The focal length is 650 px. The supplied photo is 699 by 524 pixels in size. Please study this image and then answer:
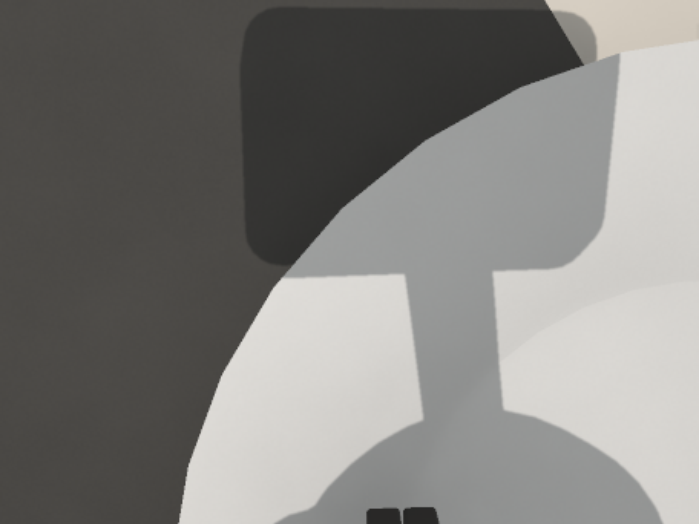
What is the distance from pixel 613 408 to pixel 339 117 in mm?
86

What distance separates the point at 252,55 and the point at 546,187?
6.4 cm

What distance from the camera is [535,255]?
13.0 centimetres

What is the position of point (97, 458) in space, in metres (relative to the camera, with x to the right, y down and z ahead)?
(-0.055, 0.043, 0.144)

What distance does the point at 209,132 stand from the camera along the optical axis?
0.439 feet

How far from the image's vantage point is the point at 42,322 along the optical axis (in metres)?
0.139

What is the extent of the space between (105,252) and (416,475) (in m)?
0.082

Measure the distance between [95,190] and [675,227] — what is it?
0.118 m

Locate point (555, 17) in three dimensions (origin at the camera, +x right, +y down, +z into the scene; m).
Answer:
(0.042, -0.050, 0.134)

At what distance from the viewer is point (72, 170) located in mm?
134

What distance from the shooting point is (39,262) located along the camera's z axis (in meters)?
0.137

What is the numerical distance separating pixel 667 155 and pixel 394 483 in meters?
0.087

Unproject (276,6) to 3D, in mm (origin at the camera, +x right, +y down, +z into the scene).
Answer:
(-14, -51, 131)

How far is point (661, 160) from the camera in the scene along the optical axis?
0.125 m

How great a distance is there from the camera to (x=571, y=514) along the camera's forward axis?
5.72 inches

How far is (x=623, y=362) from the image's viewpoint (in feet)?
0.460

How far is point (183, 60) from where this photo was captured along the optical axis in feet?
0.432

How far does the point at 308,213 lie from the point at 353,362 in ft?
0.106
